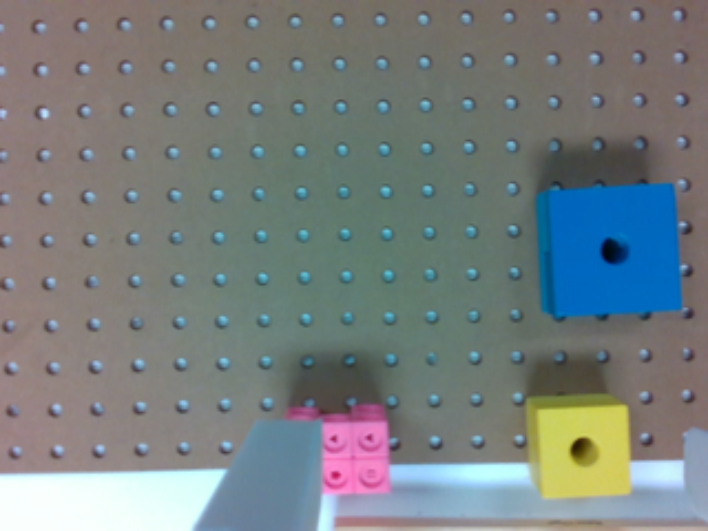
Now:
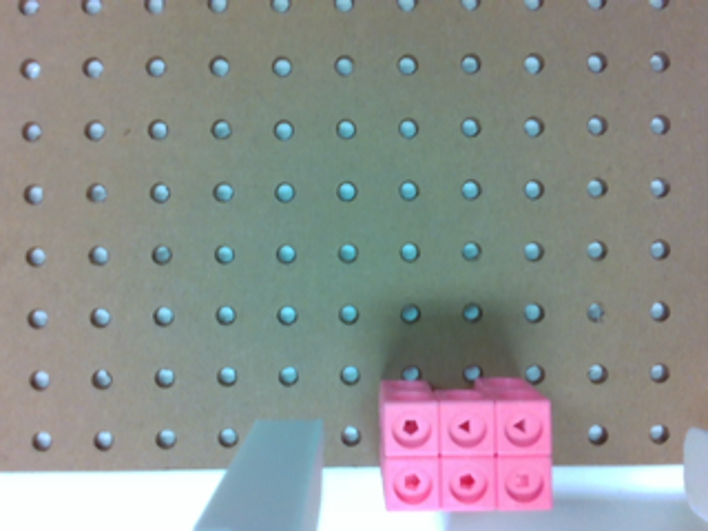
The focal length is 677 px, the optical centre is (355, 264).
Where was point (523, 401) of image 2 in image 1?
[370, 421]
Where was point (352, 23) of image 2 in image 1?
[265, 166]
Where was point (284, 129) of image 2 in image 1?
[218, 236]
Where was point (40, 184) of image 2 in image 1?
[54, 276]
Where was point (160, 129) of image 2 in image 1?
[135, 237]
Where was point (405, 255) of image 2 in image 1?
[303, 321]
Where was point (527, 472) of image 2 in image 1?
[374, 468]
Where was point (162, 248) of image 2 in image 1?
[136, 319]
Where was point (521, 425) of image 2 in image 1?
[370, 437]
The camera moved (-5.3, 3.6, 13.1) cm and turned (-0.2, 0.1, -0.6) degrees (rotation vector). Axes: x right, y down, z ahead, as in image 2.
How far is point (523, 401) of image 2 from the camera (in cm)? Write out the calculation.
Match in image 1: (370, 421)
Lens distortion: small
Without the rotation = (370, 421) rotated by (0.2, -0.1, 0.6) degrees = (367, 419)
Shift in x = 367 - 523 = -156 px
Pixels from centre = 367 - 355 = 12 px
Depth = (focal length × move right - pixels from centre × move ahead) / shift = (677 × (-5.3) - 12 × 13.1) / (-156) = (-3588.1 - 157.2) / (-156) = -3745.3 / (-156) = 24.0 cm
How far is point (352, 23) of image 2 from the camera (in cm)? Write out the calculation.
Match in image 1: (265, 166)
Lens distortion: small
Without the rotation = (265, 166) rotated by (0.2, -0.1, 0.6) degrees = (265, 163)
Shift in y = 163 - 23 = 140 px
Pixels from centre = 163 - 264 = -101 px
Depth = (focal length × move down - pixels from centre × move ahead) / shift = (677 × 3.6 - (-101) × 13.1) / 140 = (2437.2 - (-1323.1)) / 140 = 3760.3 / 140 = 26.9 cm
